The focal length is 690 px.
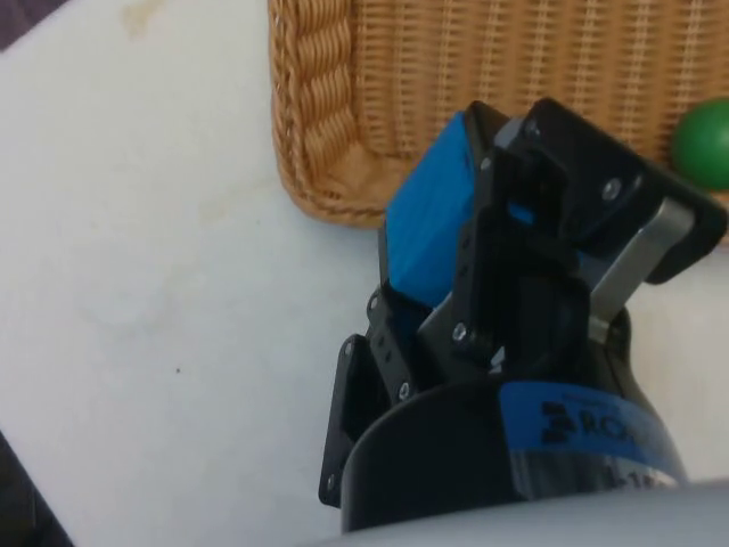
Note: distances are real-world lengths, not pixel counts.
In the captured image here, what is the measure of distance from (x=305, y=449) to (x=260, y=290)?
0.384ft

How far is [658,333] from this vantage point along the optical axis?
0.409 metres

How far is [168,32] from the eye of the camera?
419mm

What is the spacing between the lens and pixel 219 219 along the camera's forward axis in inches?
17.61

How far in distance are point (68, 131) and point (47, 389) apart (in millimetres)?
192

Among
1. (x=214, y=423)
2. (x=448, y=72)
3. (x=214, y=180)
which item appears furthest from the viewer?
(x=214, y=423)

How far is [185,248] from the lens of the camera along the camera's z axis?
1.504 feet

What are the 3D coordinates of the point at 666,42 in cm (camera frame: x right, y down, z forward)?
(15.4, -12.5, 35.8)

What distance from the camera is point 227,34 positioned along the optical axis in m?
0.412

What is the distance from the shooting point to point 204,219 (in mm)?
450

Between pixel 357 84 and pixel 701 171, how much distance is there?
187mm

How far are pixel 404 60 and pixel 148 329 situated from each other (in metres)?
0.251

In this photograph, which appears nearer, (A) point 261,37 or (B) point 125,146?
(A) point 261,37

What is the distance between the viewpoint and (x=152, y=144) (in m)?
0.442

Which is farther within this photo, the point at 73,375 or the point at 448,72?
the point at 73,375

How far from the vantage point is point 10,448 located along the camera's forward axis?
0.544 m

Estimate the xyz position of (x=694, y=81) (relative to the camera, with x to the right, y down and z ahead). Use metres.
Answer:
(0.169, -0.105, 0.360)

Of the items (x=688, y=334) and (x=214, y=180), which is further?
(x=214, y=180)

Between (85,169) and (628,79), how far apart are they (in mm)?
334

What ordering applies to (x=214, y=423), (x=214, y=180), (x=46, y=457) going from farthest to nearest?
(x=46, y=457) → (x=214, y=423) → (x=214, y=180)

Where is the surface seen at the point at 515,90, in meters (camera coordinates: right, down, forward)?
(0.081, -0.106, 0.380)

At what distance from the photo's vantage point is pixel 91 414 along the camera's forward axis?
513 mm

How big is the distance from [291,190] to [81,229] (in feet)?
0.607
